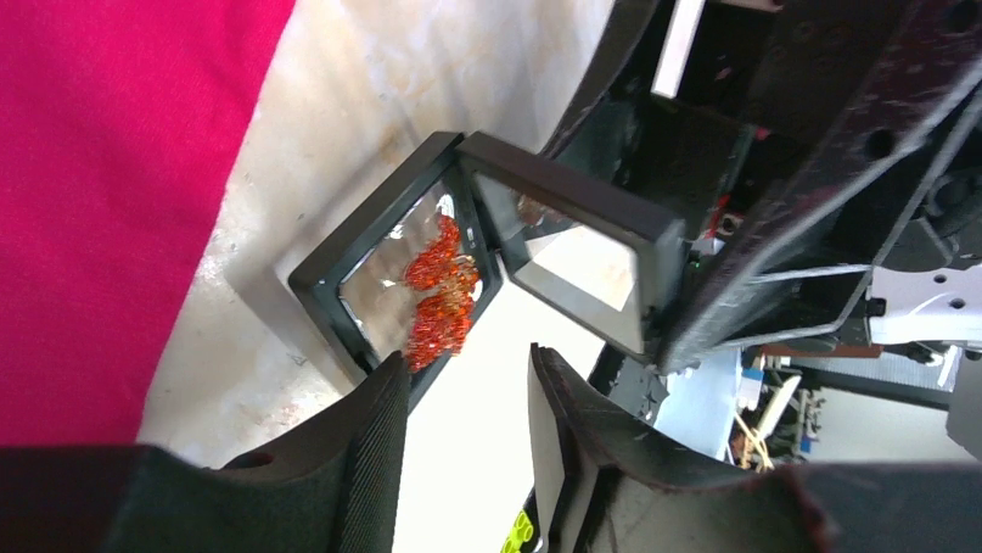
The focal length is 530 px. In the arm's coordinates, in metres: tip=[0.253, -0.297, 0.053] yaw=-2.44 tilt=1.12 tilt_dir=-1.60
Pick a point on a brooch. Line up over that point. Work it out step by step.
Brooch: at (441, 292)
Where the gripper would land: (406, 347)
Error right in the image ~ 0.009 m
Error up in the image ~ 0.017 m
Image right, in the arm's axes = (cos(yaw), sin(yaw)) = (cos(-2.44), sin(-2.44)) = (-0.764, -0.645)
Image up, in the arm's axes = (-sin(yaw), cos(yaw)) = (0.645, -0.764)
Move = error right * image right + error up * image up = 0.009 * (-0.764, -0.645) + 0.017 * (0.645, -0.764) = (0.004, -0.019) m
New position = tip + move = (0.253, -0.297) + (0.004, -0.019) = (0.257, -0.316) m
Length of the move = sqrt(0.004**2 + (-0.019)**2) = 0.019 m
Lined up before moving (within 0.02 m)? 0.019 < 0.02, so yes
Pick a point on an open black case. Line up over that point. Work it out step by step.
Open black case: at (321, 292)
Where the gripper would land: (406, 347)
Error right in the image ~ -0.036 m
Error up in the image ~ 0.023 m
Image right, in the arm's axes = (cos(yaw), sin(yaw)) = (cos(-2.44), sin(-2.44)) = (-0.764, -0.645)
Image up, in the arm's axes = (-sin(yaw), cos(yaw)) = (0.645, -0.764)
Move = error right * image right + error up * image up = -0.036 * (-0.764, -0.645) + 0.023 * (0.645, -0.764) = (0.042, 0.006) m
New position = tip + move = (0.253, -0.297) + (0.042, 0.006) = (0.295, -0.291) m
Length of the move = sqrt(0.042**2 + 0.006**2) = 0.042 m
Lined up before moving (within 0.02 m)? 0.042 >= 0.02, so no
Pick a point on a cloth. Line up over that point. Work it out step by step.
Cloth: at (72, 183)
Where the gripper would land: (406, 347)
Error right in the image ~ -0.081 m
Error up in the image ~ 0.046 m
Image right, in the arm's axes = (cos(yaw), sin(yaw)) = (cos(-2.44), sin(-2.44)) = (-0.764, -0.645)
Image up, in the arm's axes = (-sin(yaw), cos(yaw)) = (0.645, -0.764)
Move = error right * image right + error up * image up = -0.081 * (-0.764, -0.645) + 0.046 * (0.645, -0.764) = (0.092, 0.017) m
New position = tip + move = (0.253, -0.297) + (0.092, 0.017) = (0.345, -0.280) m
Length of the move = sqrt(0.092**2 + 0.017**2) = 0.094 m
Lined up before moving (within 0.02 m)? 0.094 >= 0.02, so no
